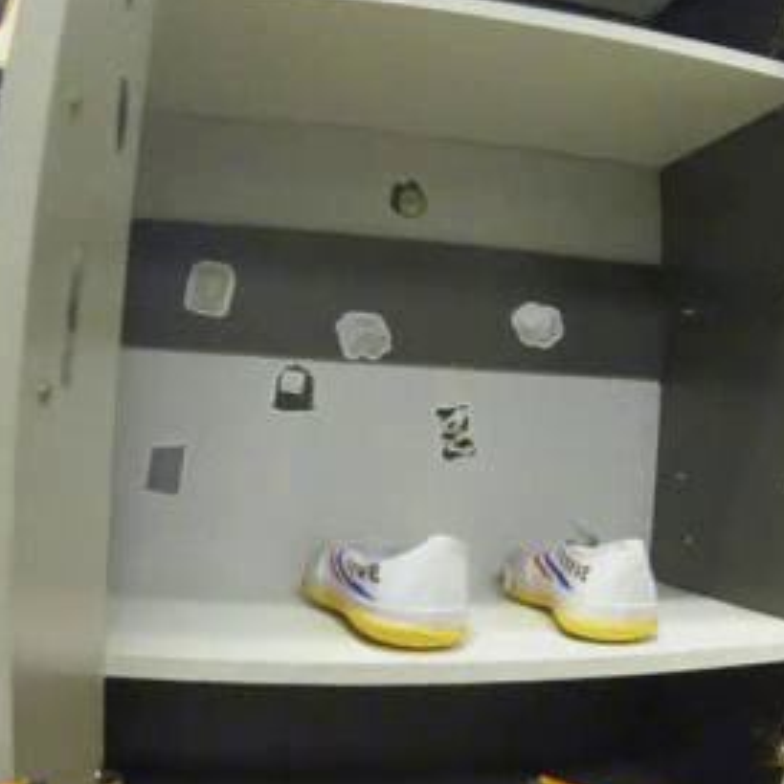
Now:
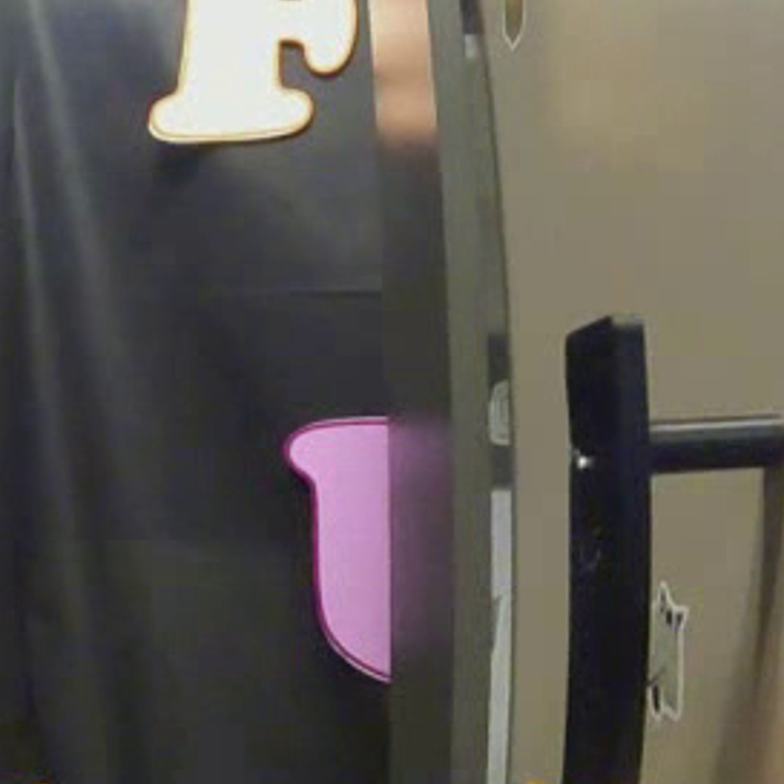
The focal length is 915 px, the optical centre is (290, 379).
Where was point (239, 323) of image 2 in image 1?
hidden
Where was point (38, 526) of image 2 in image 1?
out of view
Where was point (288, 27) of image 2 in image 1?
out of view
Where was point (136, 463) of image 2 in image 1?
out of view
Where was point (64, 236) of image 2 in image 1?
out of view
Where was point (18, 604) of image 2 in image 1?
out of view
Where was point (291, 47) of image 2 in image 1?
out of view
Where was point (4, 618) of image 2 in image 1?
out of view
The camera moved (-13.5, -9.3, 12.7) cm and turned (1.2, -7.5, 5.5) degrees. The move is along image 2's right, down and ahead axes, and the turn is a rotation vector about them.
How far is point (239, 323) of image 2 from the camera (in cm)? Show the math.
In image 1: hidden, so can't triangulate
Depth by eye ≈ 85.5 cm
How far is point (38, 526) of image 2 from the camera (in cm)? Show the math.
In image 1: out of view, so can't triangulate
Depth by eye ≈ 86.7 cm
